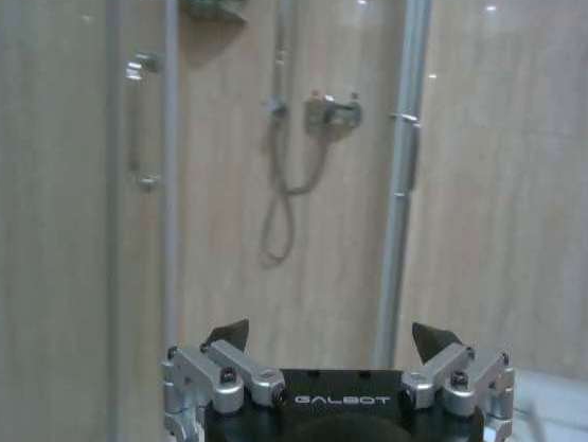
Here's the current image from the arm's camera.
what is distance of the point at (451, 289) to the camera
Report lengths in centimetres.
121 centimetres
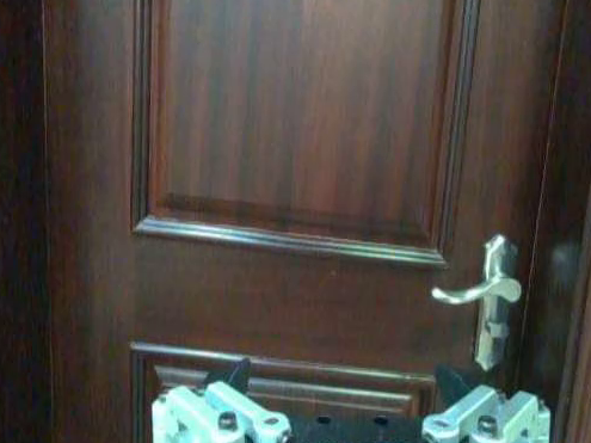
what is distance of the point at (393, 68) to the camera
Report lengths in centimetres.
52 centimetres
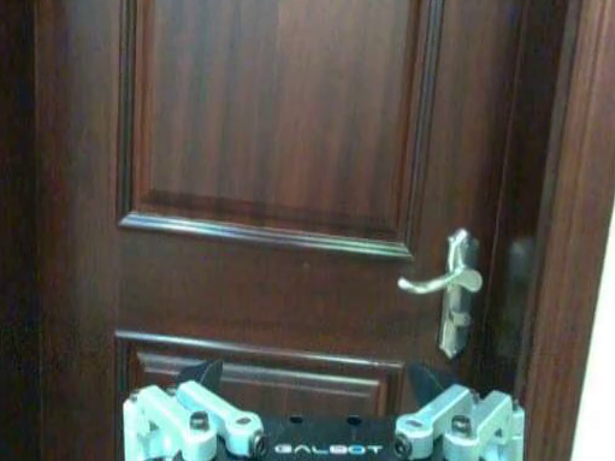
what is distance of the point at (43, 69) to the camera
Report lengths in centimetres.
55 centimetres
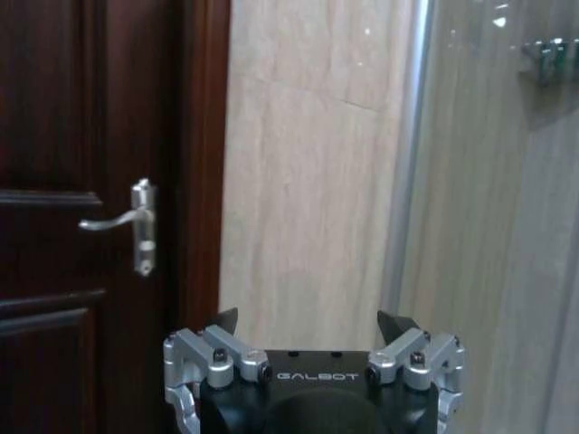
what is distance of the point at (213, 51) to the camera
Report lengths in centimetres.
51 centimetres
